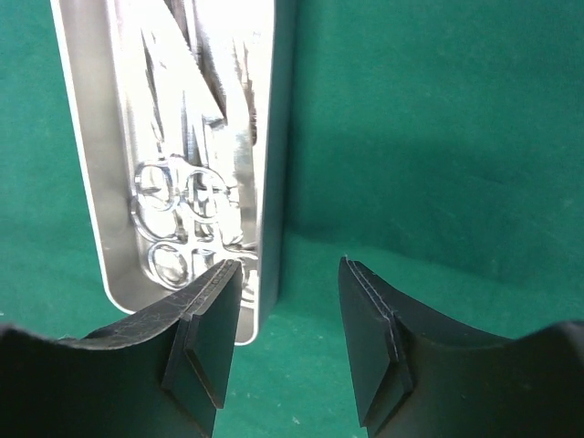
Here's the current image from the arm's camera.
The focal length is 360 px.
Q1. What's the range from the camera to pixel 328,67?
1) 2.5 inches
2) 8.2 inches
3) 3.7 inches
4) 5.5 inches
A1. 4

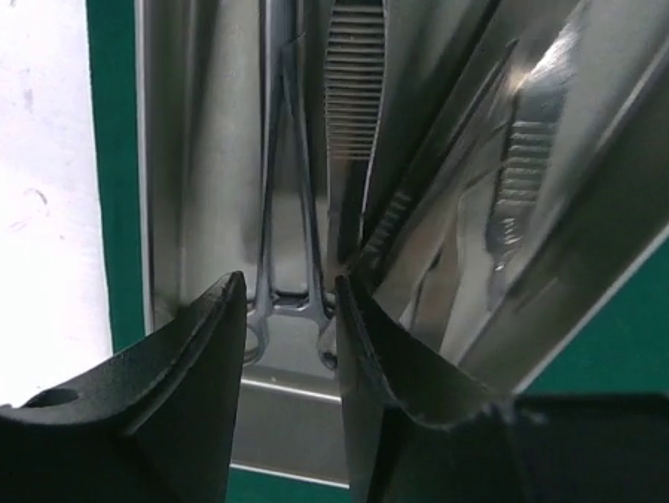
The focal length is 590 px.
Q2. What's the range from the camera to pixel 641,48?
1) 4.1 inches
2) 6.3 inches
A2. 1

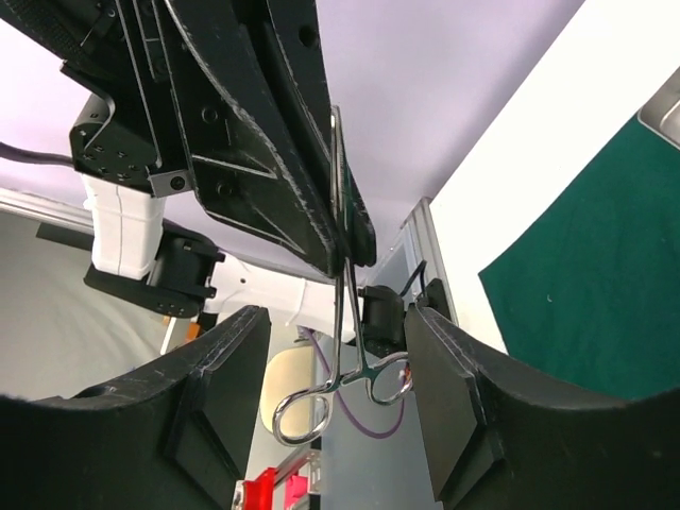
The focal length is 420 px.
Q3. What's the range from the camera to pixel 624,392?
1) 6.6 inches
2) 13.5 inches
3) 4.6 inches
4) 9.4 inches
A3. 2

